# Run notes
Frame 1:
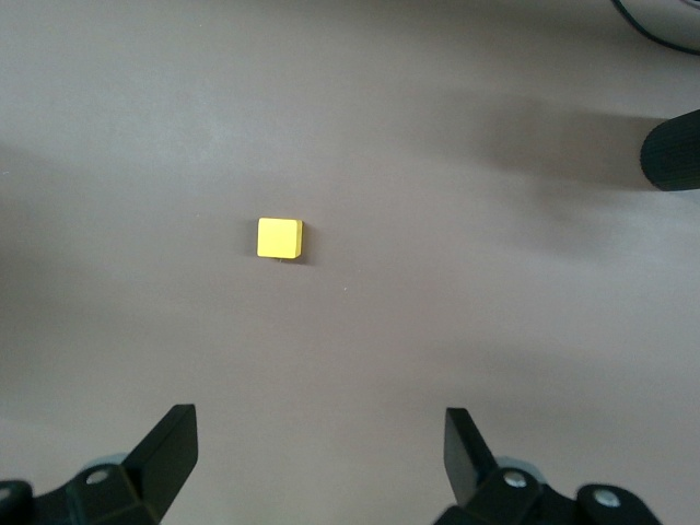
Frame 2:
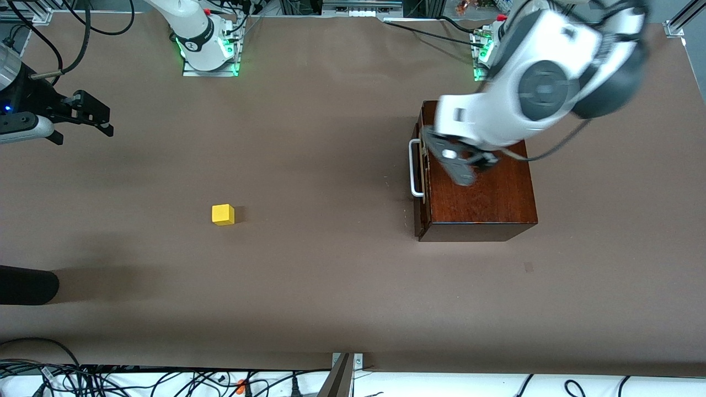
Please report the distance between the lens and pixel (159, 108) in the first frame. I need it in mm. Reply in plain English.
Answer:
Seen from the camera, pixel (159, 108) in the first frame lies at a depth of 580 millimeters.
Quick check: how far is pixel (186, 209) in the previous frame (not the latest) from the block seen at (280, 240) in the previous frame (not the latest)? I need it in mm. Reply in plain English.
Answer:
Straight-line distance, pixel (186, 209) in the previous frame (not the latest) to the block seen at (280, 240) in the previous frame (not the latest): 155 millimeters.
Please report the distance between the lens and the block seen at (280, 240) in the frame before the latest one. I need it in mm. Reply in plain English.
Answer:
Measured from the camera, the block seen at (280, 240) in the frame before the latest one is 546 millimeters away.
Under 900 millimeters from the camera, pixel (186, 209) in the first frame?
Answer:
yes
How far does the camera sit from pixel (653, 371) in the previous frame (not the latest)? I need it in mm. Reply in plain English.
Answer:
The camera is separated from pixel (653, 371) in the previous frame (not the latest) by 598 millimeters.
